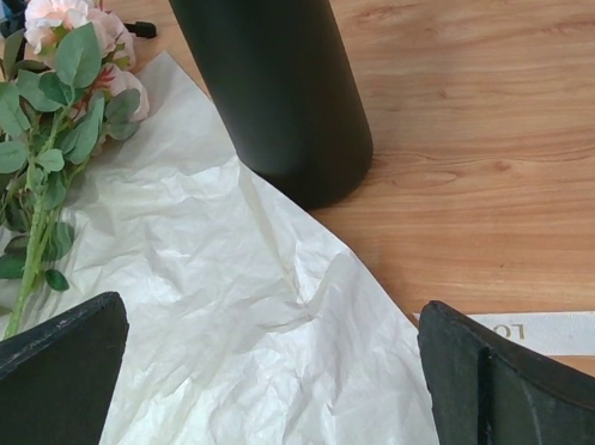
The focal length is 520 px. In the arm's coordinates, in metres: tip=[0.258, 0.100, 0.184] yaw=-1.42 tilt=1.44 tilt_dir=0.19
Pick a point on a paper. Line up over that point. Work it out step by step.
Paper: pixel (268, 437)
Where the gripper would land: (360, 427)
Gap right in the image ≈ -0.051 m
Gap up in the image ≈ -0.003 m
Image right, in the arm's axes = (cos(yaw), sin(yaw)) = (cos(-1.42), sin(-1.42)) = (0.150, -0.989)
Image up, in the arm's axes = (-sin(yaw), cos(yaw)) = (0.989, 0.150)
Move = gap right · image right + gap up · image up = -0.051 · (0.150, -0.989) + (-0.003) · (0.989, 0.150) = (-0.011, 0.050) m
New position = tip + move = (0.258, 0.100) + (-0.011, 0.050) = (0.247, 0.150) m
Length of the move = √((-0.011)² + 0.050²) = 0.051 m
Lined up before moving (within 0.02 m)? 0.051 ≥ 0.02, so no
